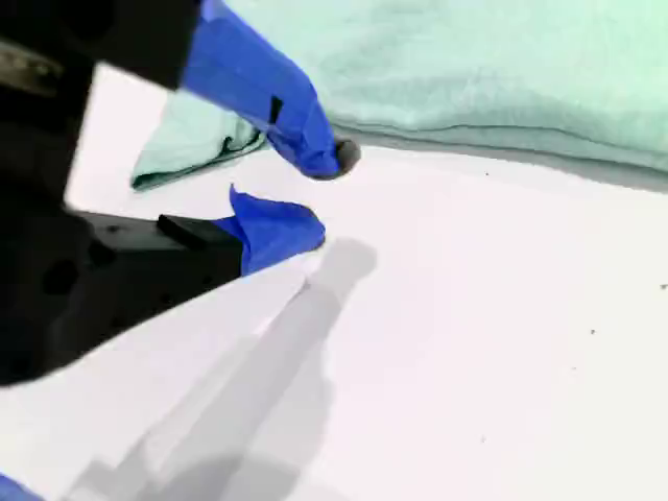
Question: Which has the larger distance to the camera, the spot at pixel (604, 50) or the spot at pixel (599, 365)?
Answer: the spot at pixel (604, 50)

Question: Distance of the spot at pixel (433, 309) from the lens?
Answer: 96 millimeters

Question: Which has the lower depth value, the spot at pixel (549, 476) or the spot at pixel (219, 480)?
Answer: the spot at pixel (549, 476)

